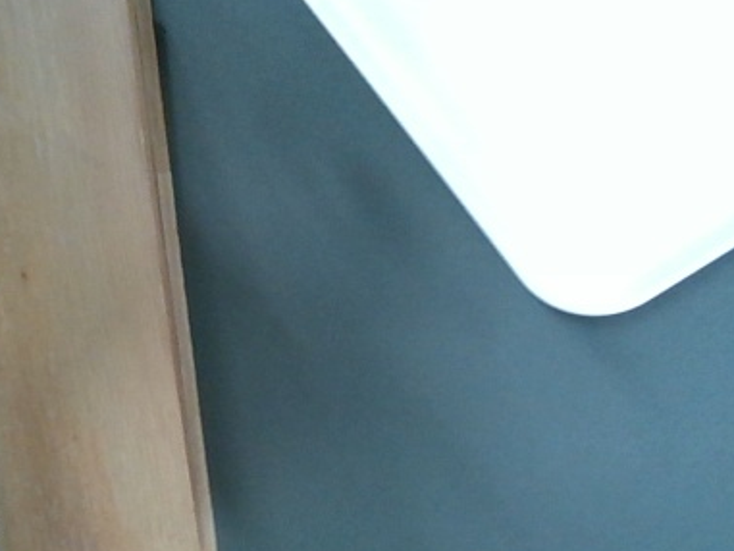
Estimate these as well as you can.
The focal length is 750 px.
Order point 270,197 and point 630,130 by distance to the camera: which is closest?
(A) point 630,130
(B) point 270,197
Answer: A
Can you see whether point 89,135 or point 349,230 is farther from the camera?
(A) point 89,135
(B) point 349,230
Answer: B
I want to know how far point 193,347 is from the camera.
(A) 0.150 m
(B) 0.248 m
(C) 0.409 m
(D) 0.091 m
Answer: C
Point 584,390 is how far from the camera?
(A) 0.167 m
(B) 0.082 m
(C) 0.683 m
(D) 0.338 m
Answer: D
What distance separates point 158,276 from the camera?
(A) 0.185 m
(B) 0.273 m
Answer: A
